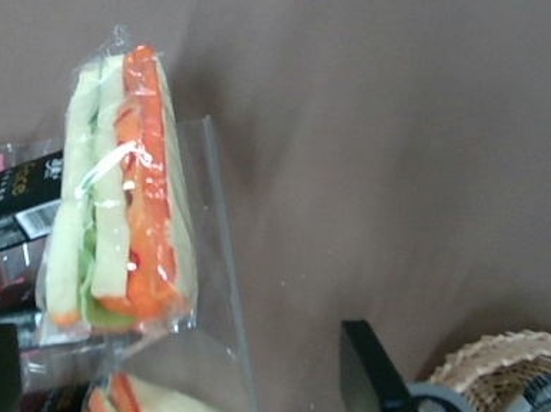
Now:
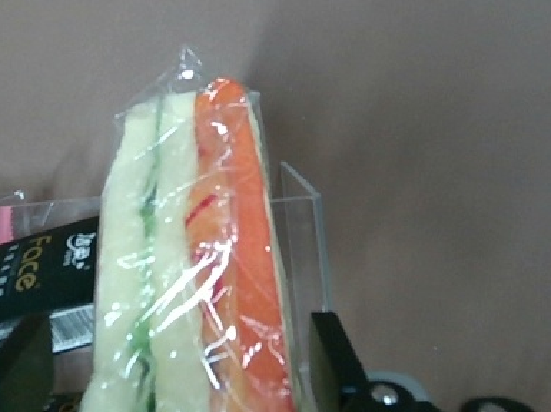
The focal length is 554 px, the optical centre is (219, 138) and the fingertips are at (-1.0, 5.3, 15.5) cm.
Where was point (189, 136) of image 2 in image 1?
[119, 80]
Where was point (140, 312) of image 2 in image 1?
[86, 172]
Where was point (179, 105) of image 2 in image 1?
[113, 62]
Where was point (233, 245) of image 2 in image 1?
[141, 134]
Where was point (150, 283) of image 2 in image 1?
[93, 158]
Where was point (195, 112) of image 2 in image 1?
[123, 65]
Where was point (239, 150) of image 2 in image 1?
[148, 85]
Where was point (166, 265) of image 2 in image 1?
[102, 148]
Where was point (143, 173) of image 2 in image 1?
[91, 102]
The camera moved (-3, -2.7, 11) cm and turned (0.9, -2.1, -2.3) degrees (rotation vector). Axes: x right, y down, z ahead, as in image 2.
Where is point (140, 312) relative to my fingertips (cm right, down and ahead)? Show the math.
Match in image 1: (86, 172)
Lens distortion: small
Without the rotation = (86, 172) rotated by (-0.9, 2.1, 2.3) degrees = (106, 176)
Disparity in y = 176 - 312 = -136 px
Pixels from centre = 176 - 138 = 38 px
Depth = (focal length × move down - pixels from centre × move ahead) / disparity = (554 × (-2.7) - 38 × 11) / (-136) = (-1495.8 - 418) / (-136) = -1913.8 / (-136) = 14.1 cm
Right of the camera = (x - centre x) × depth / focal length = (140 - 219) × 14.1 / 554 = -2.0 cm
Down from the camera = (y - centre y) × depth / focal length = (312 - 138) × 14.1 / 554 = 4.4 cm
From the fingertips = (right, down, depth) - fingertips = (-2.0, 4.4, 14.1) - (-1.0, 5.3, 15.5) = (-1.0, -0.9, -1.4) cm
Would closing now pinch that exact spot? maybe
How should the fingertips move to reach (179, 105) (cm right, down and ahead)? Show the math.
Match in image 1: (113, 62)
Lens distortion: small
Without the rotation = (113, 62) rotated by (-0.9, 2.1, 2.3) degrees = (137, 68)
Disparity in x = 137 - 179 = -42 px
Pixels from centre = 137 - 219 = -82 px
Depth = (focal length × move right - pixels from centre × move ahead) / disparity = (554 × (-3) - (-82) × 11) / (-42) = (-1662 - (-902)) / (-42) = -760 / (-42) = 18.1 cm
Right of the camera = (x - centre x) × depth / focal length = (179 - 219) × 18.1 / 554 = -1.3 cm
Down from the camera = (y - centre y) × depth / focal length = (105 - 138) × 18.1 / 554 = -1.1 cm
From the fingertips = (right, down, depth) - fingertips = (-1.3, -1.1, 18.1) - (-1.0, 5.3, 15.5) = (-0.3, -6.4, 2.6) cm
Would closing now pinch that exact spot? no
